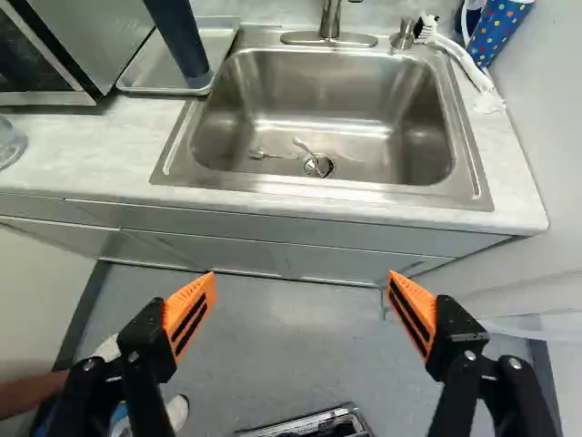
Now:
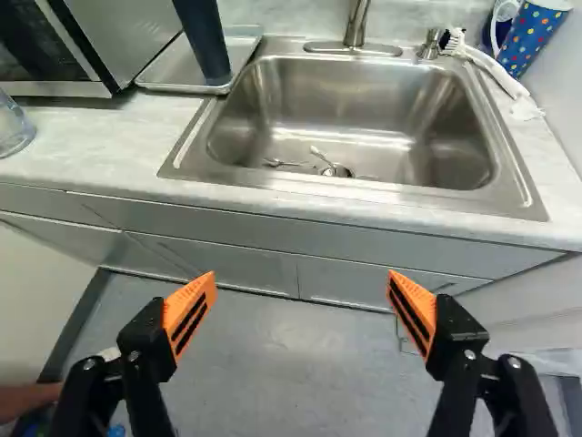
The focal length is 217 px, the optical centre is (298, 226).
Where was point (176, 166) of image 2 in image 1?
[166, 172]
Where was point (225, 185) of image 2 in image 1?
[214, 189]
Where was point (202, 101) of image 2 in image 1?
[184, 103]
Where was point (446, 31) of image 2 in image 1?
[419, 19]
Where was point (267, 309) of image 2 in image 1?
[263, 290]
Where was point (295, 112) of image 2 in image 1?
[276, 104]
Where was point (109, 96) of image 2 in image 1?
[94, 103]
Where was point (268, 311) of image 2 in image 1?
[264, 292]
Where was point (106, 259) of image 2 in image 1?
[105, 252]
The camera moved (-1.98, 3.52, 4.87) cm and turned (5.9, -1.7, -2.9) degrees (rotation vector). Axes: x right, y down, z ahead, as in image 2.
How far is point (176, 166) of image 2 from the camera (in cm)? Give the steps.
Match in image 1: (166, 172)
Lens distortion: small
With the camera's turn undone = (166, 172) rotated by (-5.9, 1.7, 2.9) degrees = (180, 190)
Shift in y = 190 - 166 = 24 px
Pixels from centre = 190 - 226 = -36 px
Depth = (focal length × move down - pixels from centre × move ahead) / shift = (217 × 3.52 - (-36) × 4.87) / 24 = (763.84 - (-175.32)) / 24 = 939.16 / 24 = 39.1 cm
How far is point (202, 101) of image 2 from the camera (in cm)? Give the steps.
Match in image 1: (184, 103)
Lens distortion: small
With the camera's turn undone = (184, 103) rotated by (-5.9, 1.7, 2.9) degrees = (203, 127)
Shift in y = 127 - 101 = 26 px
Pixels from centre = 127 - 226 = -99 px
Depth = (focal length × move down - pixels from centre × move ahead) / shift = (217 × 3.52 - (-99) × 4.87) / 26 = (763.84 - (-482.13)) / 26 = 1245.97 / 26 = 47.9 cm
